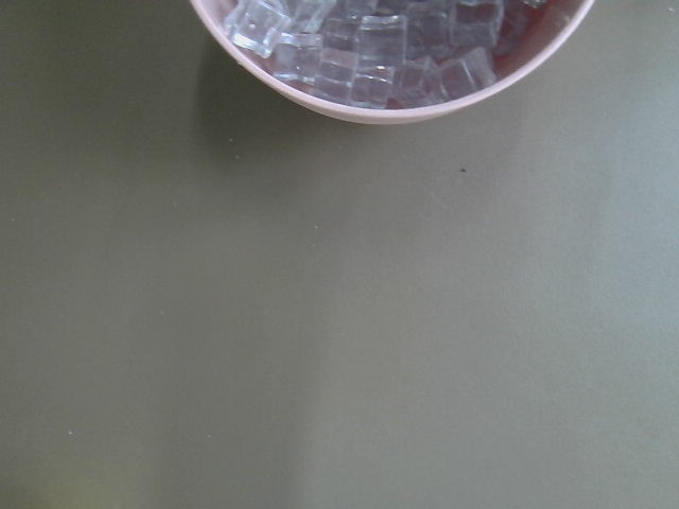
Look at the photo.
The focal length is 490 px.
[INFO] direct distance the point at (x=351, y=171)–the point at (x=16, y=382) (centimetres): 25.6
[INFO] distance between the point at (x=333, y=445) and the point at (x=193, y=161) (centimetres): 20.3
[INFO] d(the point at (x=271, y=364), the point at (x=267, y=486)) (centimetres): 7.7
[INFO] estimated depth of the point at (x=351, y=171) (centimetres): 31.6
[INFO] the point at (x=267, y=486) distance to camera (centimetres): 31.2
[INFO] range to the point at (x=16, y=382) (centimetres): 31.6
